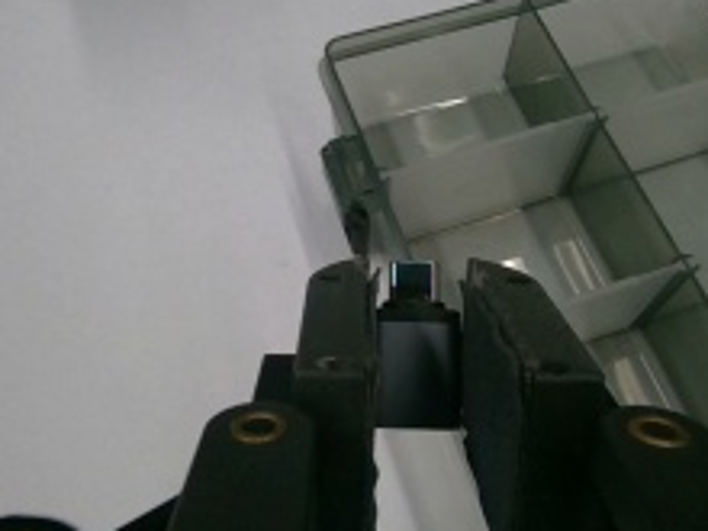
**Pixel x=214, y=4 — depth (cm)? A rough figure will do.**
around 27 centimetres

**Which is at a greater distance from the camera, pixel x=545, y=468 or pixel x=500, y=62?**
pixel x=500, y=62

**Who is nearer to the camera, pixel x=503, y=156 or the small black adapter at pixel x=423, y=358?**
the small black adapter at pixel x=423, y=358

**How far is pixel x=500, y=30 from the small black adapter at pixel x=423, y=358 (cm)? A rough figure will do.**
around 16 centimetres

